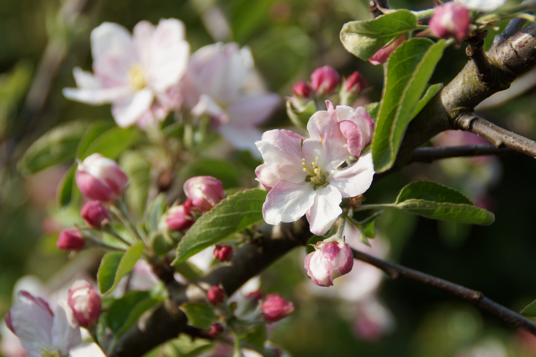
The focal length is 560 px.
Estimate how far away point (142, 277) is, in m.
0.235
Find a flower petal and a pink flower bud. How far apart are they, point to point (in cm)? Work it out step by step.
Flower petal: at (65, 328), depth ≈ 17.2 cm
Pink flower bud: at (100, 178), depth ≈ 18.5 cm
Gap across the image ≈ 4.7 cm
Depth gap = 18.5 - 17.2 = 1.3 cm
Straight-line distance = √(gap across the image² + depth gap²) = √(4.7² + 1.3²) = 4.9 cm
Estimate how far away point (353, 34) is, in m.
0.148
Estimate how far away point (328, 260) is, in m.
0.147
